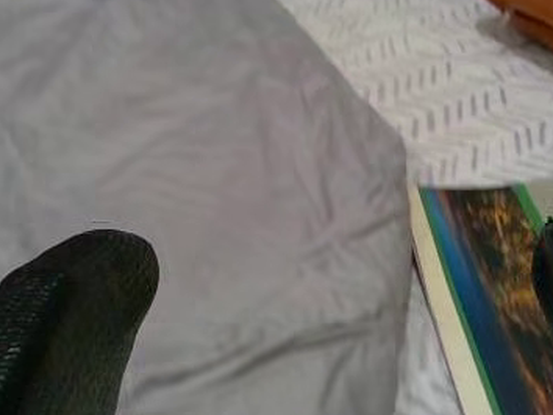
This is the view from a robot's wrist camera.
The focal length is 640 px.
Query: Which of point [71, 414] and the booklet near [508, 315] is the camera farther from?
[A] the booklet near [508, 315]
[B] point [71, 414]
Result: A
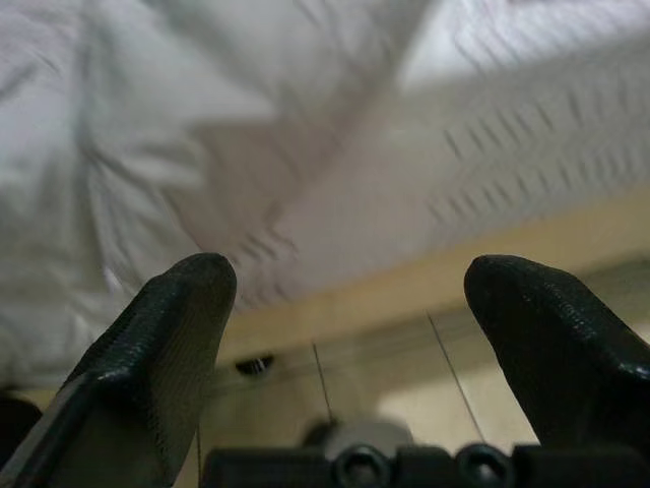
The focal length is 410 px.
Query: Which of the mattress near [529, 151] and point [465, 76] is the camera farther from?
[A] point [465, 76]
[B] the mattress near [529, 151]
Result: B
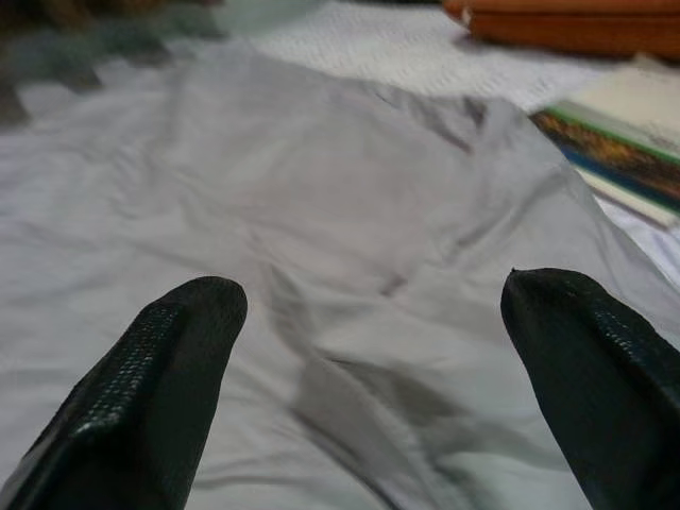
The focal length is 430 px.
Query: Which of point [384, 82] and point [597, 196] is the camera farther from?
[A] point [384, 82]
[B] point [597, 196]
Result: A
